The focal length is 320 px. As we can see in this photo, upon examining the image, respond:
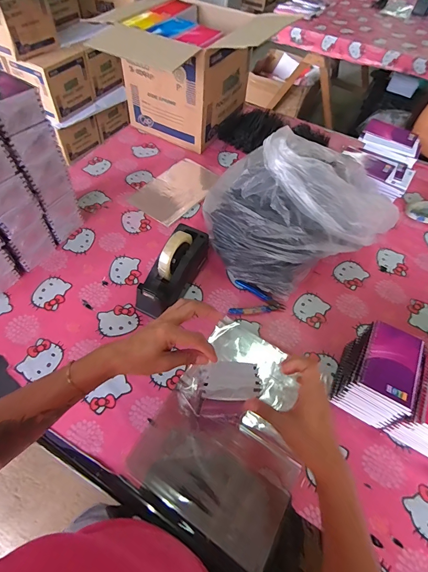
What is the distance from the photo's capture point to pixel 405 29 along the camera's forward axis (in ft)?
5.982

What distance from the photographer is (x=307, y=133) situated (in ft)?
3.609

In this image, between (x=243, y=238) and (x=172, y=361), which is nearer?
(x=172, y=361)

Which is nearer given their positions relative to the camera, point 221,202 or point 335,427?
point 335,427

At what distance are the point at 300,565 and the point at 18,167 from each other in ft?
2.664

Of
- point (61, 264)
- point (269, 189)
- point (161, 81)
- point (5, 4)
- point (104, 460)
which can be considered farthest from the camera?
point (5, 4)

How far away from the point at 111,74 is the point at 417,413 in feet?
8.384

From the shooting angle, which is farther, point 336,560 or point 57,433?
point 57,433

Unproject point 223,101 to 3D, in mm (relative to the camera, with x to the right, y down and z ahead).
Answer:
(31, -588, 986)

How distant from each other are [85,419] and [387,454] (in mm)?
539

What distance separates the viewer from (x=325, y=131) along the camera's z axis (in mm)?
1113

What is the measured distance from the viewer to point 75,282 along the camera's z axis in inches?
28.27

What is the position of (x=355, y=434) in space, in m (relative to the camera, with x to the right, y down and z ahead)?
(0.255, 0.266, 0.591)

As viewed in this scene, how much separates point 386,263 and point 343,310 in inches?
7.82

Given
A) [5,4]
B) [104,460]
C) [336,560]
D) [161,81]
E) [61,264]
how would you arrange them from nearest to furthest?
[336,560], [104,460], [61,264], [161,81], [5,4]

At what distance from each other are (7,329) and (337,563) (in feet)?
2.150

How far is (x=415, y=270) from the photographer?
0.809m

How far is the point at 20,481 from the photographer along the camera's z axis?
1.282 meters

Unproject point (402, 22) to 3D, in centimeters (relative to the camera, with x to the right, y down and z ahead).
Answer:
(113.0, -158.2, 188.7)

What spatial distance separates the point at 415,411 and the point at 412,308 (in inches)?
12.31

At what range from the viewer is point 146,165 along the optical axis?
964 mm

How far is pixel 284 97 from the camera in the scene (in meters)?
2.185

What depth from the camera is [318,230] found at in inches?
25.49
